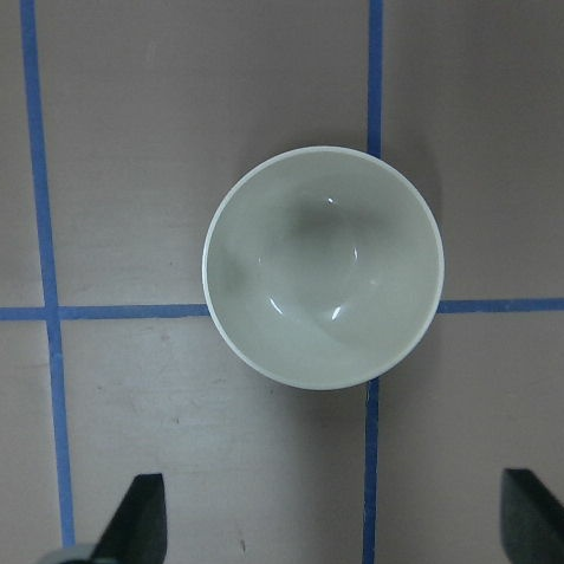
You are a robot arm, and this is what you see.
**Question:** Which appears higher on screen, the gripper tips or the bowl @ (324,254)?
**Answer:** the bowl @ (324,254)

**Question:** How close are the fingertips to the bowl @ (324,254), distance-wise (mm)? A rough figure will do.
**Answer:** ~264 millimeters

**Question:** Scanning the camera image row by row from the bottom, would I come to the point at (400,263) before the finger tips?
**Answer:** no

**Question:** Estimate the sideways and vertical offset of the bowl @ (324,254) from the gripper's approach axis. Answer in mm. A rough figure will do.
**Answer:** right 14 millimeters, then up 52 millimeters

